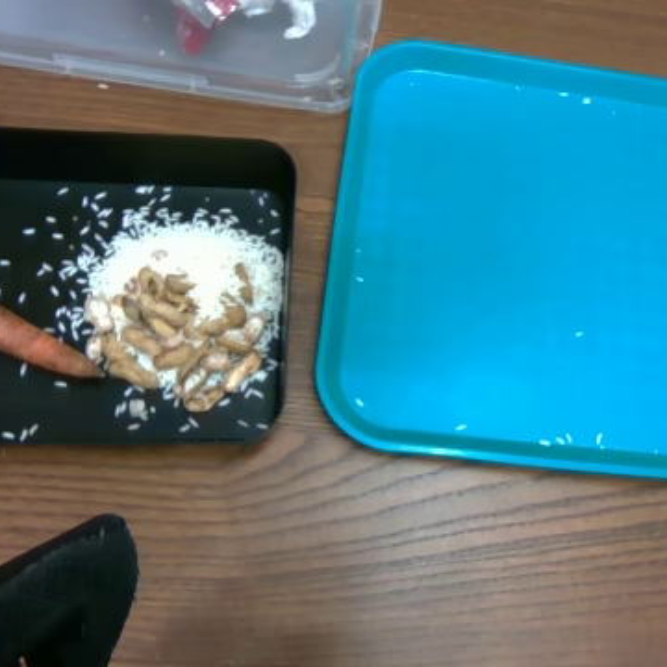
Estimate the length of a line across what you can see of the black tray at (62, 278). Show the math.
True span ~ 18.0 cm
Opposite edges: (62, 132), (62, 441)
Span in the image = 441 - 132 = 309 px
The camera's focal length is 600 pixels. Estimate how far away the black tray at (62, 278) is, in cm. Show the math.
Distance = focal length * true span / span in the image = 600 * 18.0 / 309 = 35.0 cm
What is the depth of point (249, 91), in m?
0.41
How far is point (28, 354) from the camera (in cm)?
32.7
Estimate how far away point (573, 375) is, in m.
0.38
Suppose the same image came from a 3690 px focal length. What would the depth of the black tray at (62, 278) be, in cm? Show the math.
Distance = focal length * true span / span in the image = 3690 * 18.0 / 309 = 215.0 cm
